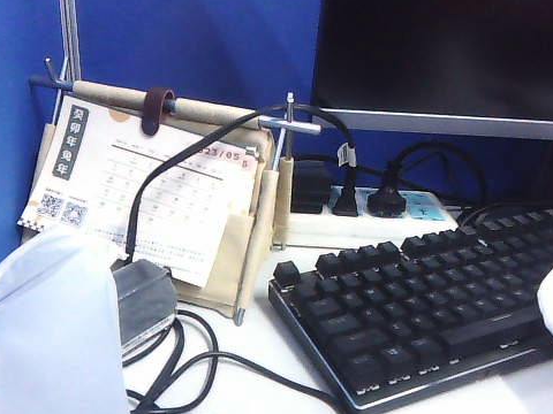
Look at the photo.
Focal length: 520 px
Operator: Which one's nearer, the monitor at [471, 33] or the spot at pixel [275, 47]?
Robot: the monitor at [471, 33]
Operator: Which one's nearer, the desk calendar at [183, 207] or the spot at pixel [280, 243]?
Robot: the desk calendar at [183, 207]
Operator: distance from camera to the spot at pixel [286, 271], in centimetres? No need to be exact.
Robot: about 40cm
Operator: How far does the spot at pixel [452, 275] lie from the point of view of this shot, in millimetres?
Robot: about 407mm
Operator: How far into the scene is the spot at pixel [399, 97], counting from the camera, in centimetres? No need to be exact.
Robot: about 43cm
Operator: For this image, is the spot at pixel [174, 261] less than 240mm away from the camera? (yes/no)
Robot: no
